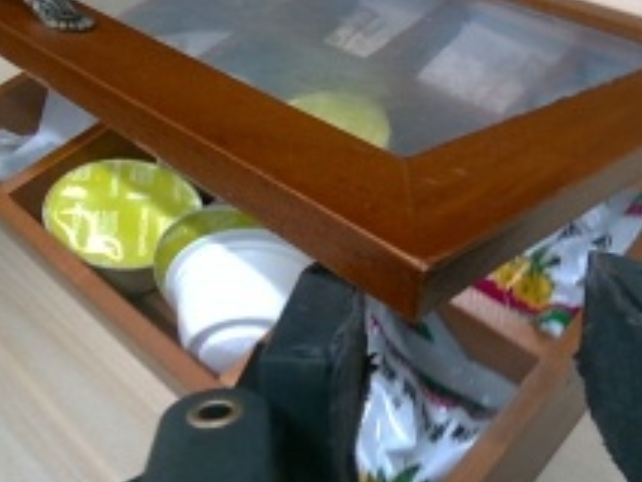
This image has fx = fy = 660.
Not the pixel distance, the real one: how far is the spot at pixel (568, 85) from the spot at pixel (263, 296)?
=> roughly 106 millimeters
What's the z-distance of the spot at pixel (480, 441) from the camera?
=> roughly 145 millimeters
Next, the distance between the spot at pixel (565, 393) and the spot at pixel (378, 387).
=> roughly 49 millimeters
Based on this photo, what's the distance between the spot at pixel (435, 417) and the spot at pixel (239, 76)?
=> roughly 103 millimeters
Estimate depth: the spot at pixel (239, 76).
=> roughly 168 millimeters
